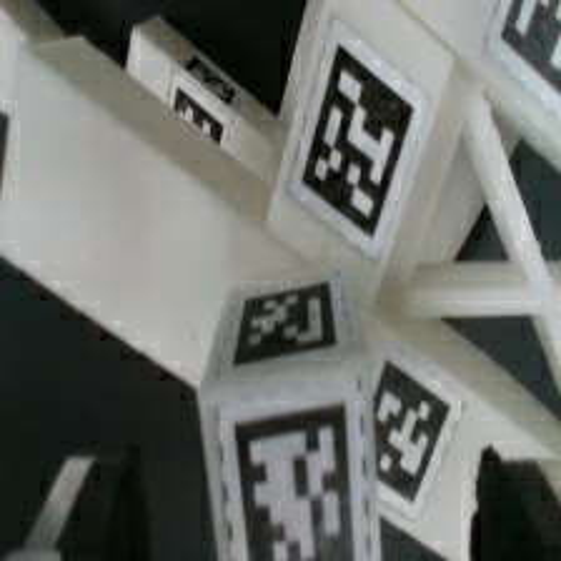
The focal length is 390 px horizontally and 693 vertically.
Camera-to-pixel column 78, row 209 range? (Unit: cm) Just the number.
9.6
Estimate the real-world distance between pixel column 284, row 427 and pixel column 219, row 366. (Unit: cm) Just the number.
1.4
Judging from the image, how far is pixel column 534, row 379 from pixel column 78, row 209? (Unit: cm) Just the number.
22.6
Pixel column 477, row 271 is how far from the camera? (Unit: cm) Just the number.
11.6
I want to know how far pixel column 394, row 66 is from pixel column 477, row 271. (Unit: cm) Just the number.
4.7
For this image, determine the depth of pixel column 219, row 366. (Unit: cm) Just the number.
7.5
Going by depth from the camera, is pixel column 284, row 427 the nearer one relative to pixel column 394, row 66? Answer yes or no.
yes
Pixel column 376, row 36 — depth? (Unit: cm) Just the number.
9.0
